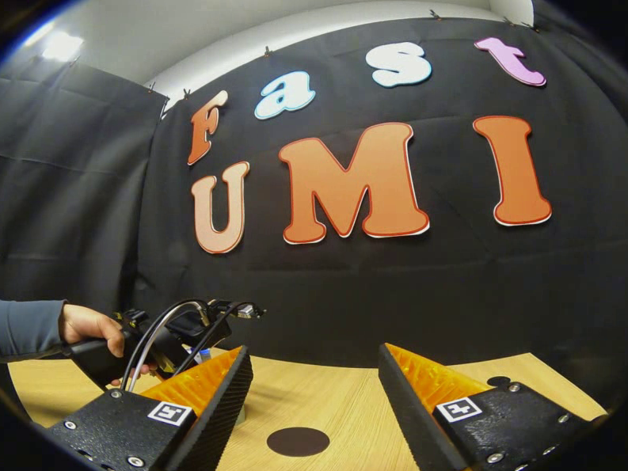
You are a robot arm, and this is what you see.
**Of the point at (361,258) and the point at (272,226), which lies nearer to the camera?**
The point at (361,258).

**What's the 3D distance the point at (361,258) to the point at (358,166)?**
Approx. 0.241 meters.

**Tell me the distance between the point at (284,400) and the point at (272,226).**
Approx. 0.488 meters.

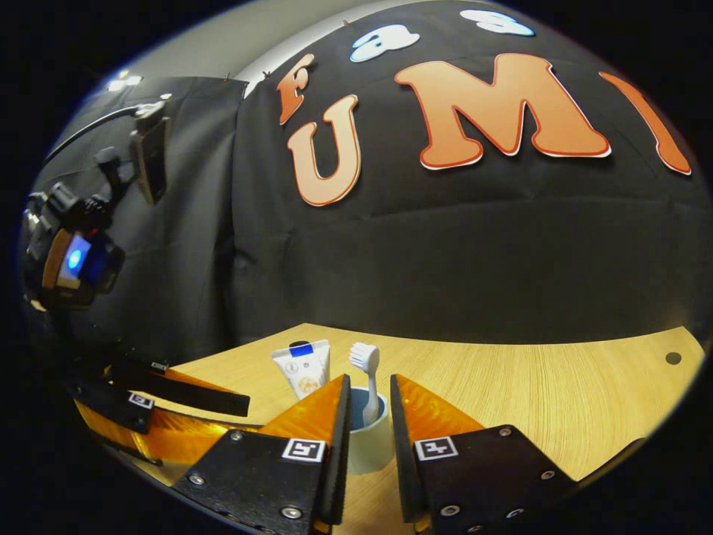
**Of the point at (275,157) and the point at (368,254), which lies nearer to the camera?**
The point at (368,254).

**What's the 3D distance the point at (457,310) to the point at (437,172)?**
Approx. 0.297 meters.

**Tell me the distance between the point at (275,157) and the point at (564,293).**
Approx. 0.895 meters.

